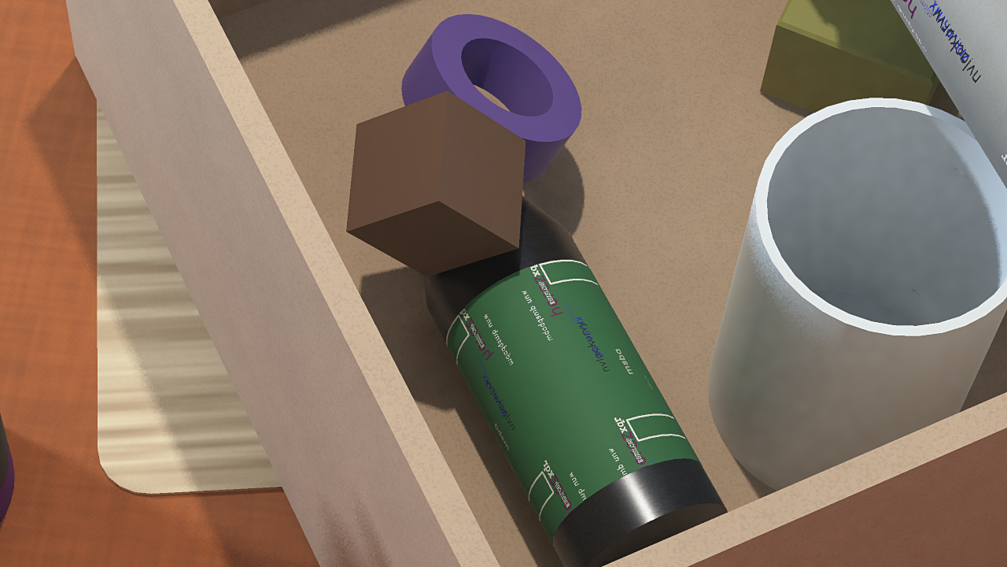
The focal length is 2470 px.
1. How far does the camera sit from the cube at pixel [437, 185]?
26.9 inches
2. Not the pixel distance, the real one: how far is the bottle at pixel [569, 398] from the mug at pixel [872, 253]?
4.4 inches
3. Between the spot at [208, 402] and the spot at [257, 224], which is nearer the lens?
The spot at [257, 224]
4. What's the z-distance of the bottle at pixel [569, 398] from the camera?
27.3 inches
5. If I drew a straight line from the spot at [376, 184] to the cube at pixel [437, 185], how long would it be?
1.0 inches
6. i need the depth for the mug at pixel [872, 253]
29.3 inches
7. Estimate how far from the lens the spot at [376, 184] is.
27.6 inches
